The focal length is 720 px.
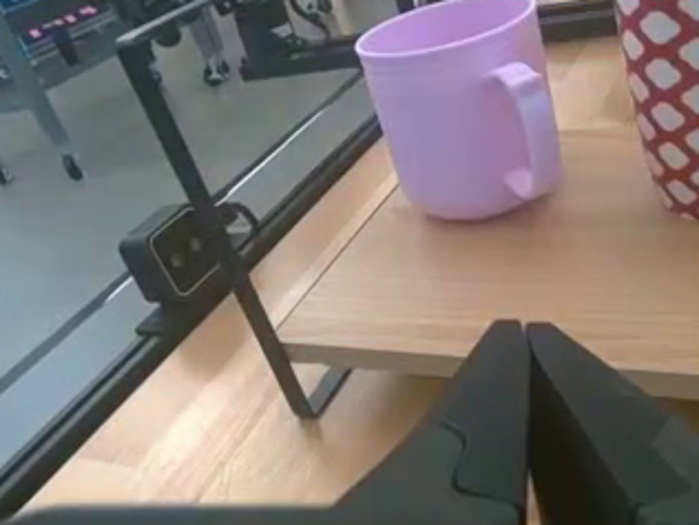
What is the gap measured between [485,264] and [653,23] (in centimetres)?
11.9

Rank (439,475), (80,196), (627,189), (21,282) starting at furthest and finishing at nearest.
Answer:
1. (80,196)
2. (21,282)
3. (627,189)
4. (439,475)

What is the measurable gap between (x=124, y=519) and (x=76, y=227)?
2.998 meters

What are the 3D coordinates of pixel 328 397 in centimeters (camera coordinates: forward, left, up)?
(33.5, 0.8, -6.2)

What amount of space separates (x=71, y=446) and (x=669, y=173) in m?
0.305

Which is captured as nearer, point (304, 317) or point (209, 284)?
point (304, 317)

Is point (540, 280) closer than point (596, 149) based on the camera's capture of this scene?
Yes

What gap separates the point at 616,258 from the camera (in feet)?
0.932

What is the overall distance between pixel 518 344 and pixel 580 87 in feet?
1.733

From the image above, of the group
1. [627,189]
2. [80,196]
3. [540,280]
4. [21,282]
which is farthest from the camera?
[80,196]

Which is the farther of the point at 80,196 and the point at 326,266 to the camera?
the point at 80,196

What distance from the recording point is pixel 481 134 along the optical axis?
1.053 feet

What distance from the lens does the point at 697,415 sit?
0.259 meters

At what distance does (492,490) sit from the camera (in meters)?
0.061

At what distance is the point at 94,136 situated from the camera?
12.350 feet

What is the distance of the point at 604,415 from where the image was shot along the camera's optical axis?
0.246 ft

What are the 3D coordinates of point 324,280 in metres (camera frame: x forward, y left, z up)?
(0.336, 0.011, -0.008)

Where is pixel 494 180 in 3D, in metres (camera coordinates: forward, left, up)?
(0.332, -0.069, 0.039)

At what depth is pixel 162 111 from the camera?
277 mm

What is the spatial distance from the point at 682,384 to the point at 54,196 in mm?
3285

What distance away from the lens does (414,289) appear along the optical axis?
309mm

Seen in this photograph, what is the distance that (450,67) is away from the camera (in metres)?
0.306
